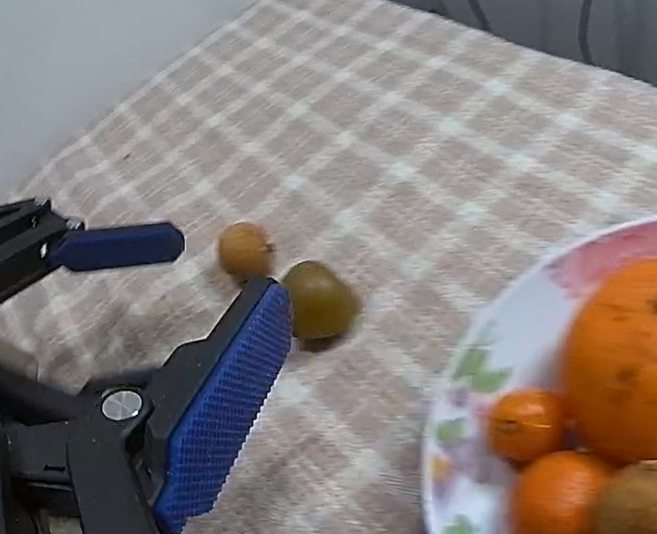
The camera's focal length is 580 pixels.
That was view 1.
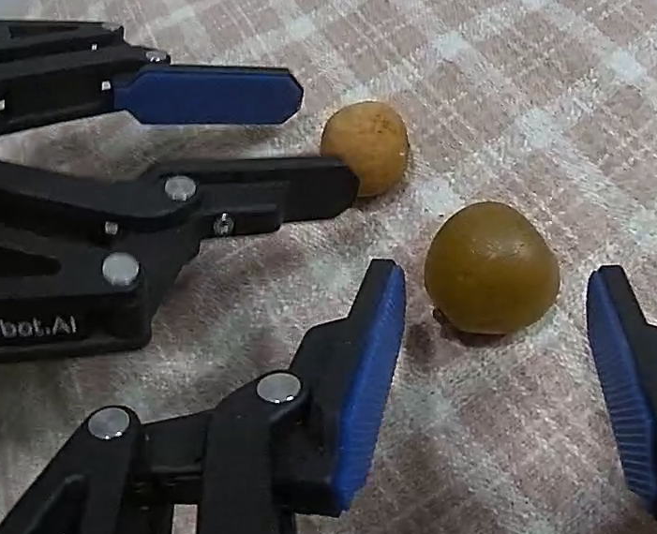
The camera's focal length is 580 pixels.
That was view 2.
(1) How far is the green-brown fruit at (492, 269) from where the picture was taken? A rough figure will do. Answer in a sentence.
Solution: The camera's distance to the green-brown fruit at (492, 269) comes out to 130 mm.
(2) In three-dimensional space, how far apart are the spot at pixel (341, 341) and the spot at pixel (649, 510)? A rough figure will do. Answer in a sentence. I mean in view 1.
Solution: The segment joining the spot at pixel (341, 341) and the spot at pixel (649, 510) has a length of 152 mm.
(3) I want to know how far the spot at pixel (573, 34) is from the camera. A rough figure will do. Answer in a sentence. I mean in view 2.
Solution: The depth of the spot at pixel (573, 34) is 175 mm.
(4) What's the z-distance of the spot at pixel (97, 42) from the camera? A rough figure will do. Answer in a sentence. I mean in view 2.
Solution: In camera coordinates, the spot at pixel (97, 42) has a depth of 170 mm.
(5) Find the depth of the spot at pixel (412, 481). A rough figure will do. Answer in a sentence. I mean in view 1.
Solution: The distance between the lens and the spot at pixel (412, 481) is 205 mm.
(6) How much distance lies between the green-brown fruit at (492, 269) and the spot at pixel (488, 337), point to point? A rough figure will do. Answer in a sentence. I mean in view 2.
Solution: The segment joining the green-brown fruit at (492, 269) and the spot at pixel (488, 337) has a length of 28 mm.
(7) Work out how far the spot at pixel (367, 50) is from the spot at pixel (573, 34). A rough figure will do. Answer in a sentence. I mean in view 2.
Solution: The actual distance between the spot at pixel (367, 50) and the spot at pixel (573, 34) is close to 75 mm.
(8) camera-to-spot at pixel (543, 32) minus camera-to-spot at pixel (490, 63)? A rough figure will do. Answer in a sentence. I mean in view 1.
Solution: Seen from the camera, the spot at pixel (543, 32) lies further off than the spot at pixel (490, 63) by about 186 mm.
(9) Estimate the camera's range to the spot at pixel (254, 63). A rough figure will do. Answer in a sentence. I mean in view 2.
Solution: In camera coordinates, the spot at pixel (254, 63) has a depth of 212 mm.
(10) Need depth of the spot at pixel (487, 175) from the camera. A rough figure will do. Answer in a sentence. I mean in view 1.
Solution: The distance from the camera to the spot at pixel (487, 175) is 273 mm.
